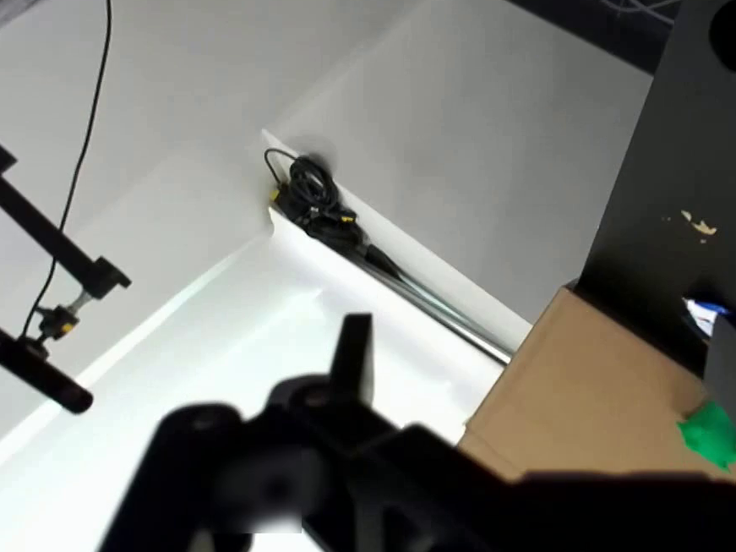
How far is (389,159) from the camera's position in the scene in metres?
1.269

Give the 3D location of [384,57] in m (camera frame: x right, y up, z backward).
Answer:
(0.039, 0.485, -1.374)

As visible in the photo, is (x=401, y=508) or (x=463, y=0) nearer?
(x=401, y=508)

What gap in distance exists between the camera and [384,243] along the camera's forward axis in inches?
52.74

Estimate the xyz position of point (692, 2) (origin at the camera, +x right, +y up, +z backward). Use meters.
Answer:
(0.241, 0.203, -0.439)

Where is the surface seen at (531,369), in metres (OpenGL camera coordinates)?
(0.224, -0.129, -0.837)

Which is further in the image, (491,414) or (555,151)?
(555,151)

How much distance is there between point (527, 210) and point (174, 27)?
0.746 metres

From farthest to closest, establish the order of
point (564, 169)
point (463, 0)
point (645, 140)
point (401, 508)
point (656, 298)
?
point (463, 0), point (564, 169), point (656, 298), point (645, 140), point (401, 508)

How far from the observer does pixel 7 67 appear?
3.447 ft

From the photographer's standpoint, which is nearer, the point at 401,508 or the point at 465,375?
the point at 401,508

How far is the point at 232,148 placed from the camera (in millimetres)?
1357

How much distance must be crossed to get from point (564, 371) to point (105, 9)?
96.6 centimetres

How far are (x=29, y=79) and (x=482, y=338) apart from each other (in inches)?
38.25

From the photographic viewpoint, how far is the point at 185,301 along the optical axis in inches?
57.65

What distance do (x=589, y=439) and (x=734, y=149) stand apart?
1.447 ft

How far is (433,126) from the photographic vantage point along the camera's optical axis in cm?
129.0

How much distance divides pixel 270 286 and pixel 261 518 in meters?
1.382

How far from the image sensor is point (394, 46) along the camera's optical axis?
138.4 cm

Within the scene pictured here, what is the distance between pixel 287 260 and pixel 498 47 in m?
0.698

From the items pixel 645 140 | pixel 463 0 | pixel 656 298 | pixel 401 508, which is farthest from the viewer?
pixel 463 0

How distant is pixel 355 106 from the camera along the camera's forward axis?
132.3cm

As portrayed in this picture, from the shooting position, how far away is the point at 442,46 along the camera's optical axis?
4.525ft
